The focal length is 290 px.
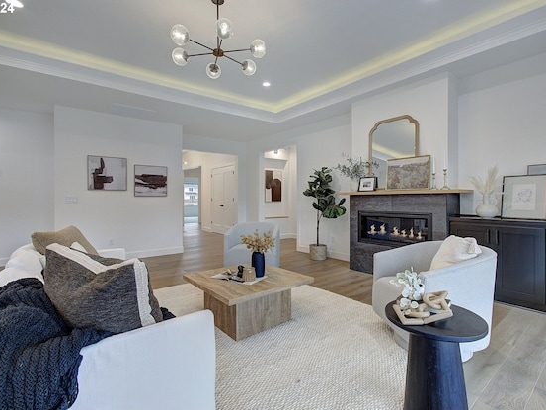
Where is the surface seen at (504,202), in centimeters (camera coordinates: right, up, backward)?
(277, 4, -333)

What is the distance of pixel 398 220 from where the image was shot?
4228 mm

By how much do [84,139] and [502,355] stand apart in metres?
6.34

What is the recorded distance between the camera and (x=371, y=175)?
445 cm

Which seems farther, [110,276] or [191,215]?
[191,215]

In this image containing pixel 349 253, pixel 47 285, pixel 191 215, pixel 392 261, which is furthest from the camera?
pixel 191 215

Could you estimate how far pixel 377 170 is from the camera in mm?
4415

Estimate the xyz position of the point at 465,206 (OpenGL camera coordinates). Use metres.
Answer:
(2.56, -0.03, -3.72)

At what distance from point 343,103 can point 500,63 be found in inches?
81.6

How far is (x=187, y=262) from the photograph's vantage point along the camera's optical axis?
5353mm

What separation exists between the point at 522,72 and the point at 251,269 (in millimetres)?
3839

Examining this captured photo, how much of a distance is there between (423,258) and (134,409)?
253 cm

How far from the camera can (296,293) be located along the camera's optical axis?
345 centimetres

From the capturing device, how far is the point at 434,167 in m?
3.71

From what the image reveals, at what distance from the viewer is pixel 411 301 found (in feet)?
4.84

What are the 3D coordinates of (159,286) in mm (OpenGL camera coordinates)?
(-1496, -1074, -3900)

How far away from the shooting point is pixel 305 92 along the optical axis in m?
4.99

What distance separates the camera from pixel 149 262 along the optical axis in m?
5.37

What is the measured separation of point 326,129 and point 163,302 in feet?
14.0

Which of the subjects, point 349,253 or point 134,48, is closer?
point 134,48

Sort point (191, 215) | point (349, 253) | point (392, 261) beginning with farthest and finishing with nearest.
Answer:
point (191, 215) → point (349, 253) → point (392, 261)

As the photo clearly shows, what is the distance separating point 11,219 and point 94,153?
1975 mm

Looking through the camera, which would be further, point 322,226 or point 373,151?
point 322,226
